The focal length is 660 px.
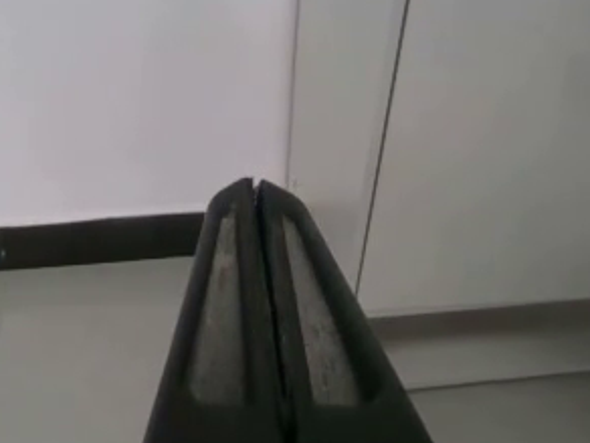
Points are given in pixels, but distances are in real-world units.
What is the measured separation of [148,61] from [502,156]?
1.309ft

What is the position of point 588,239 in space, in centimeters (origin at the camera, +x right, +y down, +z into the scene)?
(29.4, 1.9, 71.8)

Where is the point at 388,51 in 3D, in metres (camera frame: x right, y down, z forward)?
(0.068, -0.128, 0.516)

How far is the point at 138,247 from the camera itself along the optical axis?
0.89 metres

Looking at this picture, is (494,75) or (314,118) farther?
(314,118)

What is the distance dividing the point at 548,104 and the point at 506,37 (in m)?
0.09

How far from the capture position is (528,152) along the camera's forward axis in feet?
2.04

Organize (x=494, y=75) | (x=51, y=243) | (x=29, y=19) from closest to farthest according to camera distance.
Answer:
(x=494, y=75)
(x=29, y=19)
(x=51, y=243)

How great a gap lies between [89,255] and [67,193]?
0.331 feet

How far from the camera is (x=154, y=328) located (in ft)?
2.71

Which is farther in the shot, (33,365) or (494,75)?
(33,365)

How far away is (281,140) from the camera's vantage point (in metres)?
0.86

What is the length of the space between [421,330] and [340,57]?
0.39 meters

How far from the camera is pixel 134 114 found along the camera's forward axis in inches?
30.94

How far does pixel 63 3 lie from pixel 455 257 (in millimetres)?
492

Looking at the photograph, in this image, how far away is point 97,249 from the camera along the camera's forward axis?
2.875 feet

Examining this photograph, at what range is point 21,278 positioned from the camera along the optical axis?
0.85 m

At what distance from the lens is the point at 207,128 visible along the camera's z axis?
2.697ft

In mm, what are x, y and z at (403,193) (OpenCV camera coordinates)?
(92, -25, 609)

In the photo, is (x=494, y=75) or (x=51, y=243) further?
(x=51, y=243)

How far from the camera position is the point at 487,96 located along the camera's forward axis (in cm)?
56.9

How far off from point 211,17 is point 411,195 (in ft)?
1.03

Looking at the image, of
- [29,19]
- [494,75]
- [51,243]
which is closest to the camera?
[494,75]
